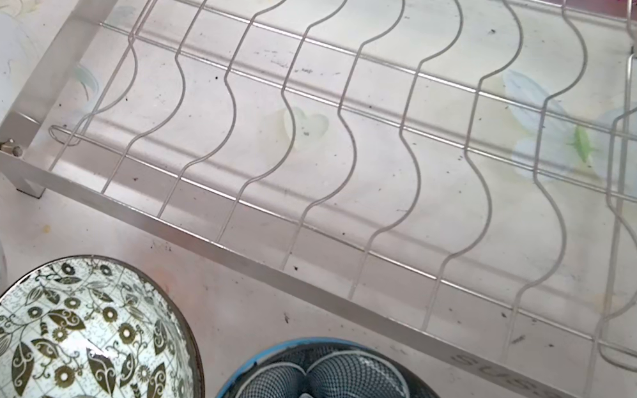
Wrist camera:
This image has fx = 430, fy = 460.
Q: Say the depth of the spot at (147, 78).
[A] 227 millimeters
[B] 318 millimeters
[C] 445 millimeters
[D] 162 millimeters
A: B
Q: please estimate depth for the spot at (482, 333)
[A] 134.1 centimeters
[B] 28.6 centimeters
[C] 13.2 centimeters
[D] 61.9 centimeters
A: B
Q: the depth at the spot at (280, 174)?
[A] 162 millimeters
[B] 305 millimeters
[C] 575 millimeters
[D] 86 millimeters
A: B
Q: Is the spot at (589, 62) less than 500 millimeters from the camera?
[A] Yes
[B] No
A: A
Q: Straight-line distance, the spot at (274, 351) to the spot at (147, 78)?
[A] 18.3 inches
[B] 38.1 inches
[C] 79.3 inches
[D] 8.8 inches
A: D
